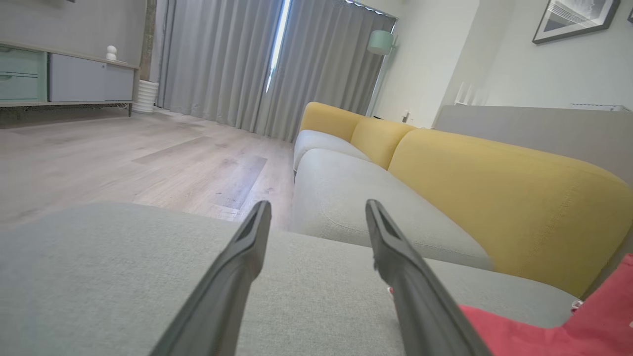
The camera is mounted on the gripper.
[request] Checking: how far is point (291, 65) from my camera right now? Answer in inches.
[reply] 132.7 inches
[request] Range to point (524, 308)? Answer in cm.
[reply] 38.3 centimetres
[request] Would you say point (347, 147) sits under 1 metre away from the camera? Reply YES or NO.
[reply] NO
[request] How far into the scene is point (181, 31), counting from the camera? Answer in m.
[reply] 3.111 metres
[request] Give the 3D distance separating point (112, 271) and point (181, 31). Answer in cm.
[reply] 391.1 centimetres
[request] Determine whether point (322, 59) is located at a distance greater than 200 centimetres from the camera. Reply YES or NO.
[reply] YES
